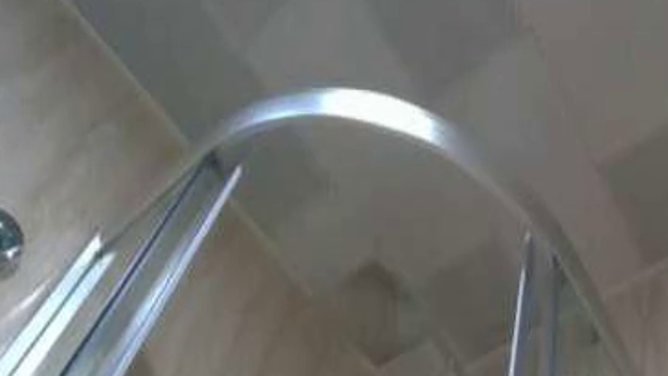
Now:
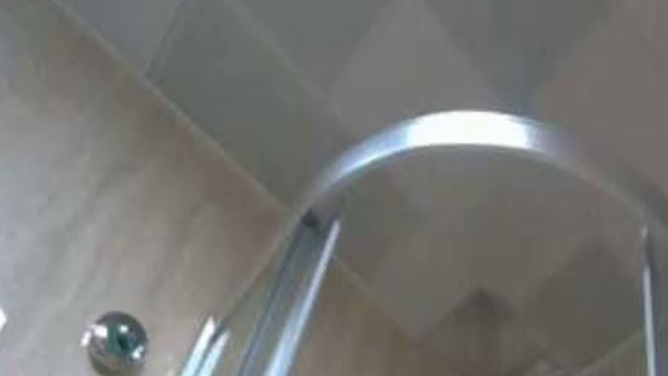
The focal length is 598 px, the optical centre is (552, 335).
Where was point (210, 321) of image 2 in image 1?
[96, 238]
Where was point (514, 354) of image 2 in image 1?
[404, 330]
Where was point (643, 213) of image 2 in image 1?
[526, 220]
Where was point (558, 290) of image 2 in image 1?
[455, 280]
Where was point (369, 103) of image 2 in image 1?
[288, 63]
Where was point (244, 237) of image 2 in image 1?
[144, 164]
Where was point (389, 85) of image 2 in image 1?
[309, 51]
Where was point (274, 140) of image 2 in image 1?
[186, 75]
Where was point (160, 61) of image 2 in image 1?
out of view
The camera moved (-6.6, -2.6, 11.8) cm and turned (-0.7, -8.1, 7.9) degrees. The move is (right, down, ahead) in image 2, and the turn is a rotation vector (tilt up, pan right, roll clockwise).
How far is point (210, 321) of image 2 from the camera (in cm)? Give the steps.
Same point in image 1: (96, 238)
Lens distortion: small, but non-square pixels can throw off triangulation
Depth by eye: about 125.6 cm
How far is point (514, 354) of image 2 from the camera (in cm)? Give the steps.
Same point in image 1: (404, 330)
Lens distortion: small
With the camera's turn undone = (404, 330) rotated by (0.7, 8.1, -7.9) degrees = (491, 337)
Parallax in x = 491 - 514 = -23 px
Pixels from centre = 491 - 552 = -61 px
Depth = (focal length * move right - pixels from centre * move ahead) / parallax = (598 * (-6.6) - (-61) * 11.8) / (-23) = (-3946.8 - (-719.8)) / (-23) = -3227 / (-23) = 140.3 cm
